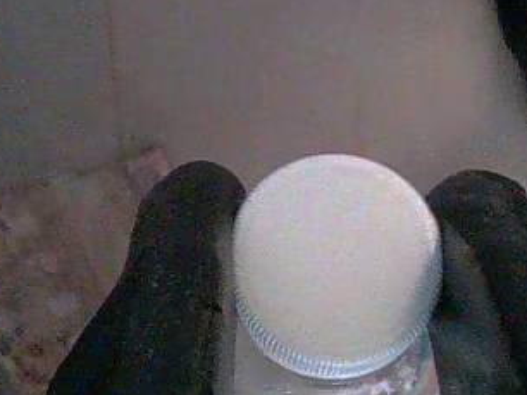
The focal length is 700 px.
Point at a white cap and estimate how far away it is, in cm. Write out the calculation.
Pixel: (336, 238)
Endpoints: (337, 156), (337, 378)
Apparent size = 378 - 156 = 222 px
Actual size ~ 2.7 cm
Depth = focal length * actual size / apparent size = 700 * 2.7 / 222 = 8.5 cm
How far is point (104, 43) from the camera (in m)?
0.667
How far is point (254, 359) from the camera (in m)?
0.095
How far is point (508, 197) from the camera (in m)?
0.088
